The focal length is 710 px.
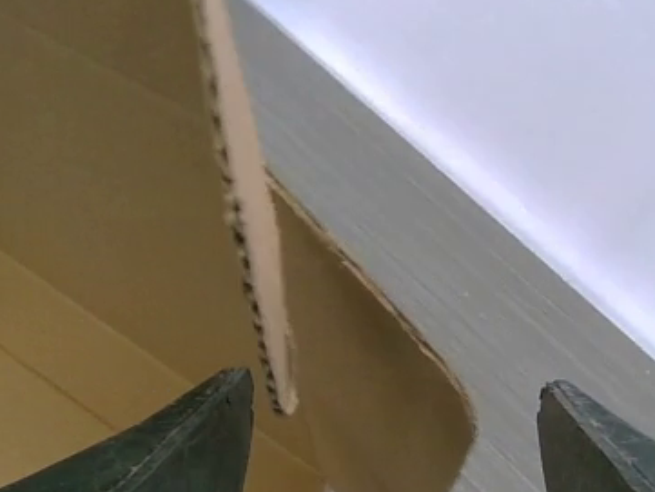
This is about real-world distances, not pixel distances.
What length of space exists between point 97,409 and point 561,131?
16.96 inches

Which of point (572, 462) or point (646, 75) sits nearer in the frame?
point (572, 462)

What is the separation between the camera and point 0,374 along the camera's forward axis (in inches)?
14.19

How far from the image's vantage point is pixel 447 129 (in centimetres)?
67.6

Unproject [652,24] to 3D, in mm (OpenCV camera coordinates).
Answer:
(243, -166, 521)

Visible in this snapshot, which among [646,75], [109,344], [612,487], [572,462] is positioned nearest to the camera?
[612,487]

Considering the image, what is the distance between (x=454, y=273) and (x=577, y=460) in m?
0.43

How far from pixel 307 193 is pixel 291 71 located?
0.18 metres

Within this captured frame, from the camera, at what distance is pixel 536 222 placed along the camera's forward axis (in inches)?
24.72

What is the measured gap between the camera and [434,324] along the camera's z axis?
49.1cm

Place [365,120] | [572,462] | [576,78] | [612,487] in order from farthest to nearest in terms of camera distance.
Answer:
[365,120] > [576,78] > [572,462] > [612,487]

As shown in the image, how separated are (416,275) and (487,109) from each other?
200mm

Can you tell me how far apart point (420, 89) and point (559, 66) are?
148mm

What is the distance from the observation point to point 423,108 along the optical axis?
688mm

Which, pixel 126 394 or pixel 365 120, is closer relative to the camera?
pixel 126 394

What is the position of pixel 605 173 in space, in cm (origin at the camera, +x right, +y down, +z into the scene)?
(23.1, -6.1, 57.5)

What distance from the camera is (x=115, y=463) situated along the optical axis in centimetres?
9.5

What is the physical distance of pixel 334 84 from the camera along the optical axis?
27.54 inches

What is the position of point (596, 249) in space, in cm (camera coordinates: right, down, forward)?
(23.3, 0.3, 59.8)

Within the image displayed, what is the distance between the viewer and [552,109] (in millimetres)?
595

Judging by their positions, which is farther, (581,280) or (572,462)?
(581,280)

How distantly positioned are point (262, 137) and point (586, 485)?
51.4 cm

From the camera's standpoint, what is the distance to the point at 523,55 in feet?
1.97
